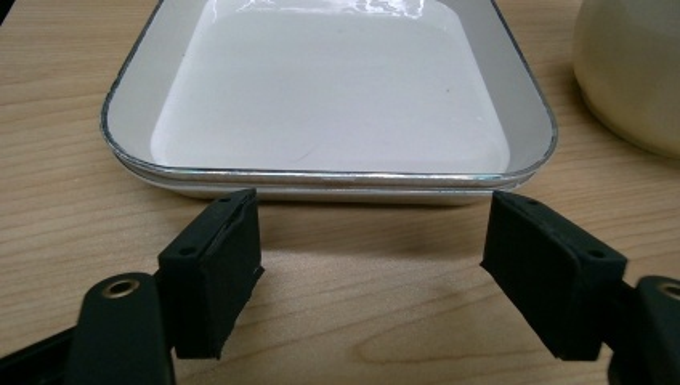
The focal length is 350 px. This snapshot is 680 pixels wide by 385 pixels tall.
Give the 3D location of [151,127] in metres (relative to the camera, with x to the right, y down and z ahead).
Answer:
(-0.072, -0.025, 0.133)

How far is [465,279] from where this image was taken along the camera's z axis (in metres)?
0.114

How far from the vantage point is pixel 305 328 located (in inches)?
4.01

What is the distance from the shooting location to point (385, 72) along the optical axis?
16.2 centimetres

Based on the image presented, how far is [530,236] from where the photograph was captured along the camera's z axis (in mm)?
76

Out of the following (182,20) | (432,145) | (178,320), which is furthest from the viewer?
(182,20)

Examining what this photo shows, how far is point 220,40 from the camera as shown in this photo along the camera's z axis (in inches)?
6.58

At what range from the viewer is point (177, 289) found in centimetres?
6.3

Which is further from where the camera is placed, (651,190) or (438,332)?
(651,190)

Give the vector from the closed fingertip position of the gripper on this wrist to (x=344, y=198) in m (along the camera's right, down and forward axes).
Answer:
(-0.008, -0.006, 0.001)

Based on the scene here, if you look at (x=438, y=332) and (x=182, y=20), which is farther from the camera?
(x=182, y=20)

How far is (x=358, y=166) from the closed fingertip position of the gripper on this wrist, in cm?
2.5

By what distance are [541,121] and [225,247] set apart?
11.6cm

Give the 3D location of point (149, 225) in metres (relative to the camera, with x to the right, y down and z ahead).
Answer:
(-0.064, 0.011, 0.116)

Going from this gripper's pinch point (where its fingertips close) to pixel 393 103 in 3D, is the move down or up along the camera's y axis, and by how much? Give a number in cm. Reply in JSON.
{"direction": "up", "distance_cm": 4.6}

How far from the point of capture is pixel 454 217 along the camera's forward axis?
127 mm

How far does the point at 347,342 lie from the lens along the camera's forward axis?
0.101 meters

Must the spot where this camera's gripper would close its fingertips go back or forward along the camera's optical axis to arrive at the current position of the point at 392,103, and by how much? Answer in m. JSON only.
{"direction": "forward", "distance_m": 0.037}

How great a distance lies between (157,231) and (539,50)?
0.211 meters

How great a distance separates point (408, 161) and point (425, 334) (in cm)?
6.2

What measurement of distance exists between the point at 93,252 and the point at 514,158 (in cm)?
15.0

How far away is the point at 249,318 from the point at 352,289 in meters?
0.032

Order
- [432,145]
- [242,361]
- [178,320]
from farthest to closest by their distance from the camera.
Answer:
[432,145], [242,361], [178,320]

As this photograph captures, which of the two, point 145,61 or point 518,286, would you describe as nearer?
point 518,286

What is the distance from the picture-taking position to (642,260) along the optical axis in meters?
0.123

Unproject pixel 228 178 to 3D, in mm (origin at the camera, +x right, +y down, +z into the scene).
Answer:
(-32, -4, 99)

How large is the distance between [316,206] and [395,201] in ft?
0.092
